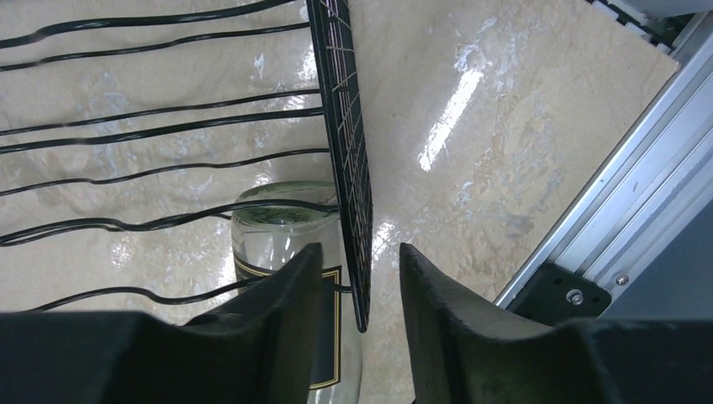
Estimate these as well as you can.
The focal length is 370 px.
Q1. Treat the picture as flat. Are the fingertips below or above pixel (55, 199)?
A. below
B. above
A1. A.

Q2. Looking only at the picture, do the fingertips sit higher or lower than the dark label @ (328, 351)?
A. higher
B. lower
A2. A.

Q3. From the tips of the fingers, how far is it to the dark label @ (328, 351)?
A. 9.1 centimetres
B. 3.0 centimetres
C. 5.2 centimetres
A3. A.

